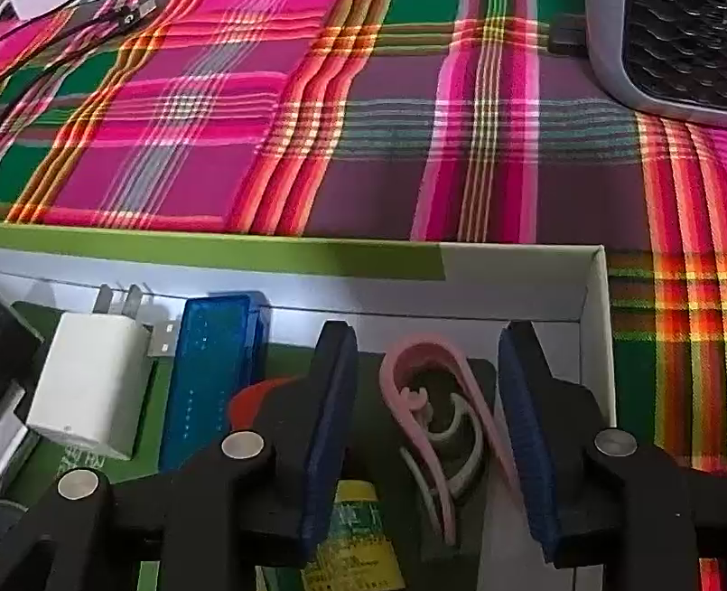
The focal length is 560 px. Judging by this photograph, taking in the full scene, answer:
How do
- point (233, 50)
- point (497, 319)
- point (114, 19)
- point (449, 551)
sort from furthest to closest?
point (114, 19) → point (233, 50) → point (497, 319) → point (449, 551)

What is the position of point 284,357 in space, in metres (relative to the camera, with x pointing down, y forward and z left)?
(0.018, 0.158, 0.022)

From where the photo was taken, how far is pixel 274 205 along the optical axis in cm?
19.2

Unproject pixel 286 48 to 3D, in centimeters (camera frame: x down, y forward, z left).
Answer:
(-11.6, 24.6, 3.9)

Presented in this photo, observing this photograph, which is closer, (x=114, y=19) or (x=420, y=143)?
(x=420, y=143)

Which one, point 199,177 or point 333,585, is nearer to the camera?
point 333,585

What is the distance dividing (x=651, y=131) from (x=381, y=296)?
11.1cm

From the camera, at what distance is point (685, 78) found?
0.147 metres

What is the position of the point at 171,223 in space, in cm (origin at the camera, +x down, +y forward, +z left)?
(-2.5, 19.9, 7.3)

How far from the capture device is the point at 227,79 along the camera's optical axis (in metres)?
0.236

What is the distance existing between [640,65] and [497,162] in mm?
60

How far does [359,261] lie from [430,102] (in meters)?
0.093

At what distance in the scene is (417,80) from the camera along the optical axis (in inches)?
8.20

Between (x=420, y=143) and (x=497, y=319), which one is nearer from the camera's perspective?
(x=497, y=319)

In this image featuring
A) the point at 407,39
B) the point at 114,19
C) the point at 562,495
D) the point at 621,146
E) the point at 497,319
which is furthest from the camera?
the point at 114,19

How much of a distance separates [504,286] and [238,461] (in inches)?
3.14

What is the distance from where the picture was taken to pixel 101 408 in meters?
0.140

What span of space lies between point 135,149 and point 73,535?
199mm

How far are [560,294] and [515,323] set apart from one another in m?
0.025

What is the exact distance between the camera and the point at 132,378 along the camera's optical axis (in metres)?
0.152

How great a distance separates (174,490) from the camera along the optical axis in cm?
7.5

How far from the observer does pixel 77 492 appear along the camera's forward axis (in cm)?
7.2

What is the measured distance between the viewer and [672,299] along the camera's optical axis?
141 mm
